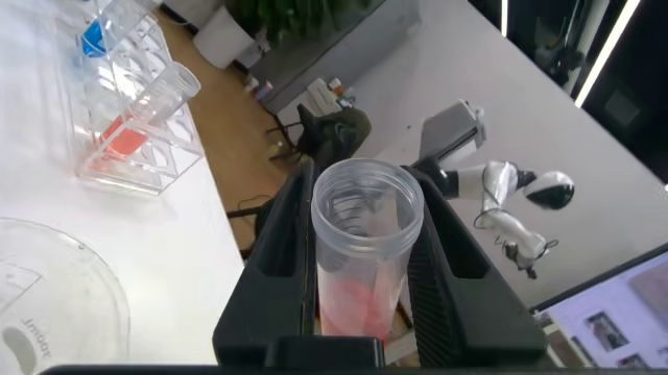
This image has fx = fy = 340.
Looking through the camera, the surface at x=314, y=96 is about 3.27 m away.
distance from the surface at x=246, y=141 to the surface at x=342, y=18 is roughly 1.49 m
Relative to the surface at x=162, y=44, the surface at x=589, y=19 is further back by 3.32 m.
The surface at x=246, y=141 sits 2.53 m from the camera.
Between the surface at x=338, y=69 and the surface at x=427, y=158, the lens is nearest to the surface at x=427, y=158.
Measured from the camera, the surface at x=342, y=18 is 3.05 m away.
